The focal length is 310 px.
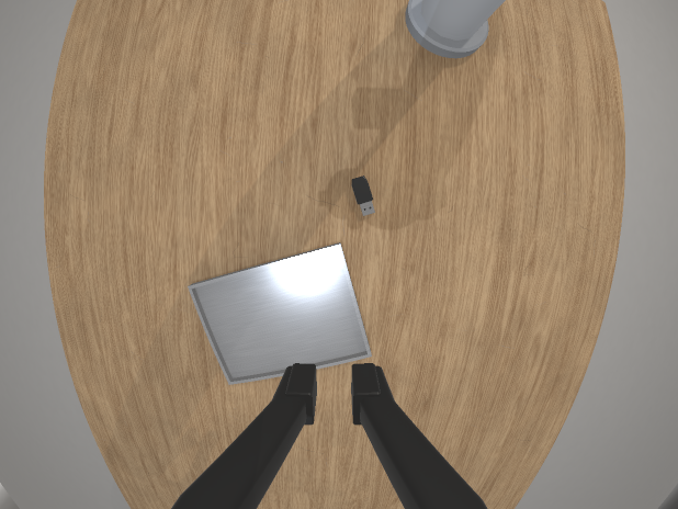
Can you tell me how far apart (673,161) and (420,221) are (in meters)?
1.660

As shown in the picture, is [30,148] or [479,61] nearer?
[479,61]

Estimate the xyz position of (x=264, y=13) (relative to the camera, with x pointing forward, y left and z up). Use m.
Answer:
(0.263, 0.079, 0.259)

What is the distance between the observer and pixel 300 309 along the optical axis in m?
0.320

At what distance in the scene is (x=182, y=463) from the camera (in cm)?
37.8

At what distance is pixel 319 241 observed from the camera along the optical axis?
310mm

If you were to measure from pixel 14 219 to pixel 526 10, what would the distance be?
1.903 m

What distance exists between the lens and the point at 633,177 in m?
0.868

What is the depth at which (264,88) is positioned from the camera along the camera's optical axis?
281mm

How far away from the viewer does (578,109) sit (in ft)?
0.905

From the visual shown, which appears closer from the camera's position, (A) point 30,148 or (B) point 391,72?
(B) point 391,72

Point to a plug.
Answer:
[363, 194]

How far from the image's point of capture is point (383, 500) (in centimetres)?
38.6

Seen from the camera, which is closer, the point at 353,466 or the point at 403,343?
the point at 403,343

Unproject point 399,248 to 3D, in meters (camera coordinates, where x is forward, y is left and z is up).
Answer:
(0.310, -0.061, 0.006)

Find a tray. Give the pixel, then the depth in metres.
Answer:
[282,315], 0.322 metres

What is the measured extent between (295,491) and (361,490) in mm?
100

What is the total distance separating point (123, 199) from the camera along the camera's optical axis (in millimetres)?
302

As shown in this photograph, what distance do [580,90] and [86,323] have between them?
722mm
